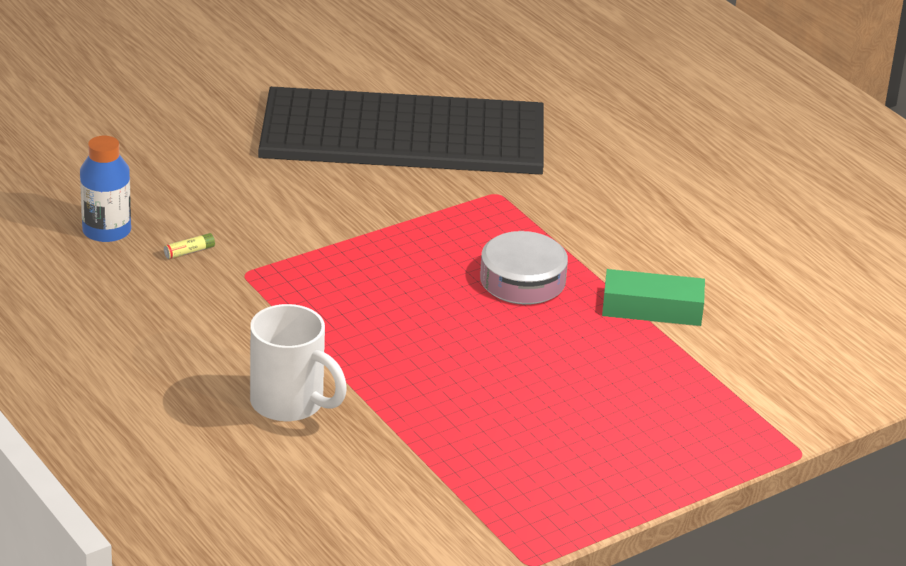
Prompt: Less than 1.3 metres from the camera: is that where the mug at x=291, y=364 is?
Response: No.

Prompt: Range to the keyboard at x=403, y=130 in m?
Response: 2.62 metres.

Prompt: What is the true 3D distance from the point at x=451, y=165 to the keyboard at x=403, y=130 in m?
Response: 0.07 metres.

Prompt: What depth would a depth sensor at the camera report for the point at x=451, y=165 in m?
Response: 2.59 metres.

Prompt: The bottle at x=105, y=192 — depth in m?
Response: 2.42 metres.

Prompt: Measure how far the battery at x=189, y=245 and the mug at x=291, y=364 are from each other. Measure in m.
Response: 0.29 metres.

